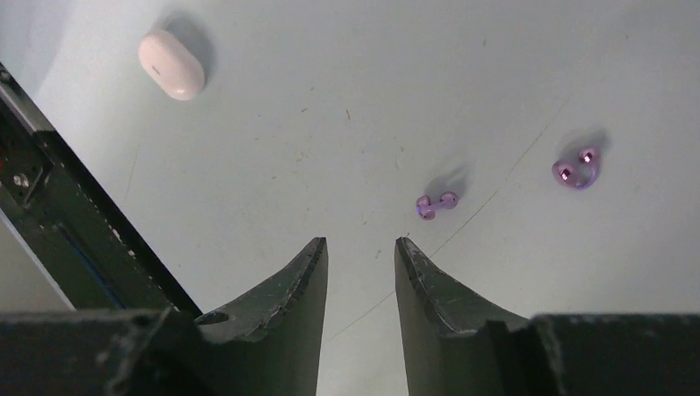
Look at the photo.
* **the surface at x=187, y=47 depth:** 13.3 in.
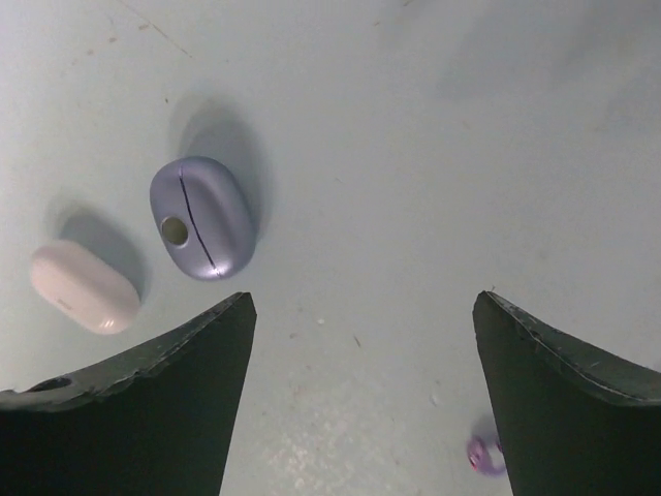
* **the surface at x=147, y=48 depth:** 8.9 in.
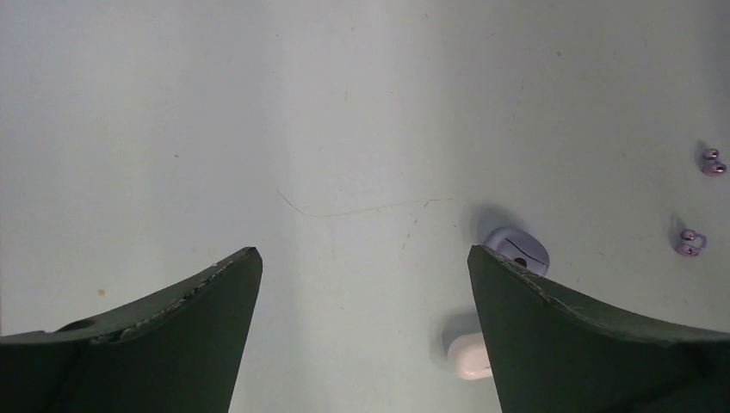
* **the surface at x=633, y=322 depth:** 2.9 in.
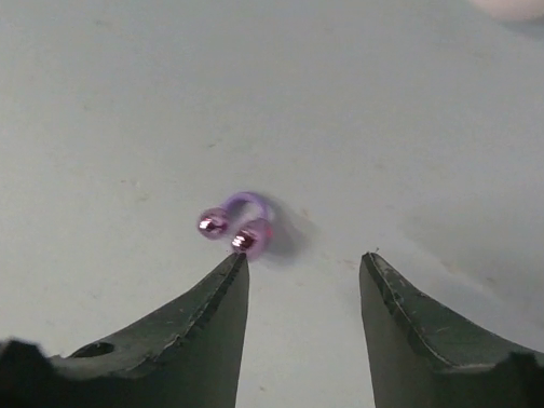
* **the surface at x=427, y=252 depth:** 7.3 in.
